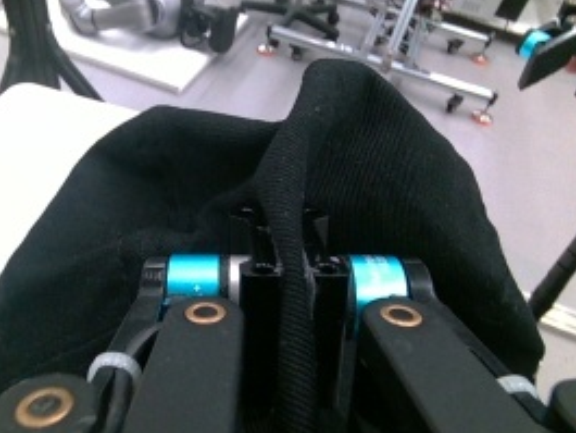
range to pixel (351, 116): 5.2 inches
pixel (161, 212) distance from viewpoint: 6.6 inches
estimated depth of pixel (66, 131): 20.1 inches
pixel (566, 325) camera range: 51.4 inches
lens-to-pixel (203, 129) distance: 6.4 inches
